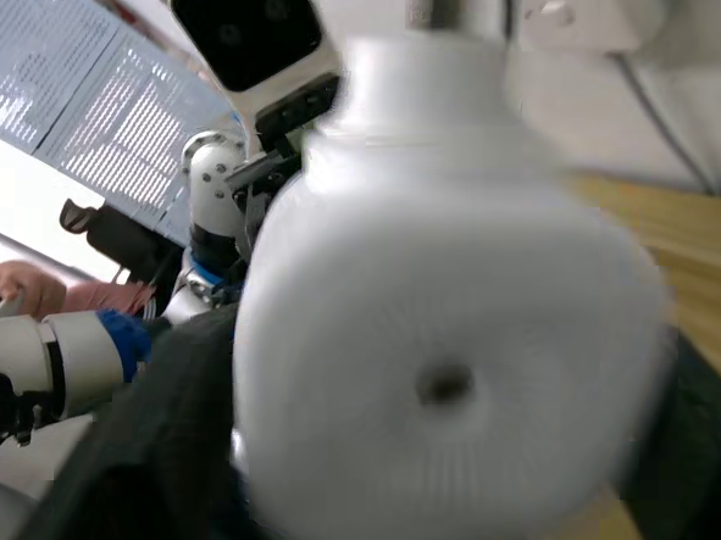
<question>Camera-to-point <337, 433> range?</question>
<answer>66 mm</answer>
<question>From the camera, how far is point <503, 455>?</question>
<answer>68 mm</answer>
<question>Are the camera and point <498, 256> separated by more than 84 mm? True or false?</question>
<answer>False</answer>
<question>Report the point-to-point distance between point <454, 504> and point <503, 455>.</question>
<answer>10 mm</answer>
